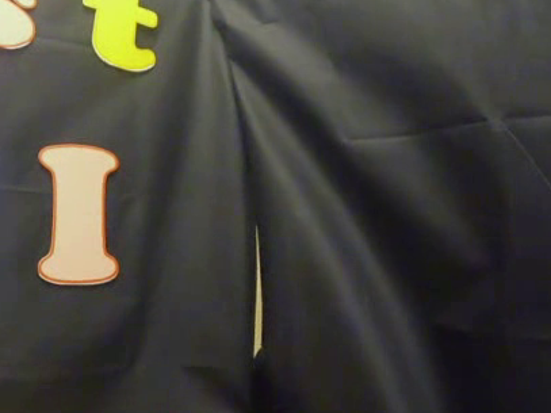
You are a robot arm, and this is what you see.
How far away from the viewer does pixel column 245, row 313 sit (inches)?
That's 37.5 inches.

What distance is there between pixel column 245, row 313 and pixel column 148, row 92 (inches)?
Somewhere around 24.1 inches.

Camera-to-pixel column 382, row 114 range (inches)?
37.8 inches.

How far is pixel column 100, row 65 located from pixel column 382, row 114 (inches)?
25.5 inches or so.

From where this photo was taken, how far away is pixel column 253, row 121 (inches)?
I'd estimate 42.8 inches.

